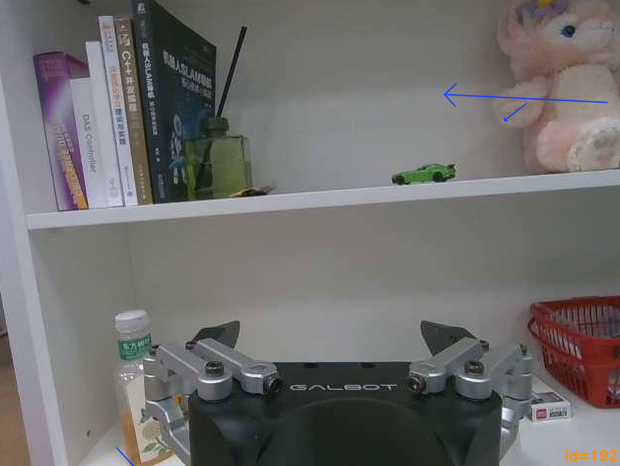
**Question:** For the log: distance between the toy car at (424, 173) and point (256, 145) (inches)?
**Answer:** The toy car at (424, 173) and point (256, 145) sit about 12.4 inches from each other.

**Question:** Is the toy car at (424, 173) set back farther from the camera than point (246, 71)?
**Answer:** no

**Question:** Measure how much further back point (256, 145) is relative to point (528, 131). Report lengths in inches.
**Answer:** The front-to-back separation from point (528, 131) back to point (256, 145) is 3.7 inches.

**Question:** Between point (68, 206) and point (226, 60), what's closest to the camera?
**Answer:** Of point (68, 206) and point (226, 60), the lower depth value goes to point (68, 206).

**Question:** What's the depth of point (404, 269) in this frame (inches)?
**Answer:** Seen from the camera, point (404, 269) lies at a depth of 27.8 inches.

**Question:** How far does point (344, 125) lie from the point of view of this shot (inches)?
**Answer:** The range from the camera to point (344, 125) is 26.7 inches.

